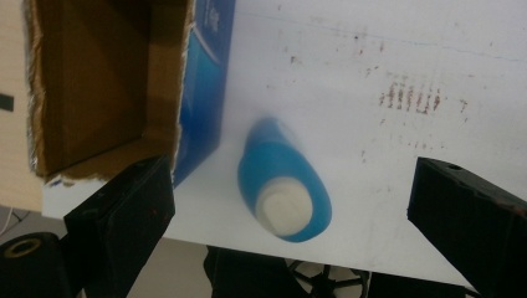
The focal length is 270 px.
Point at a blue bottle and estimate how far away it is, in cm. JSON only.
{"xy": [284, 194], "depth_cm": 14.7}
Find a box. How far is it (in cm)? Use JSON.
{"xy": [128, 60], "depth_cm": 27.7}
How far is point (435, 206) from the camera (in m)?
0.08
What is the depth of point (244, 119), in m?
0.33
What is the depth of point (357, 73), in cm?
32.0
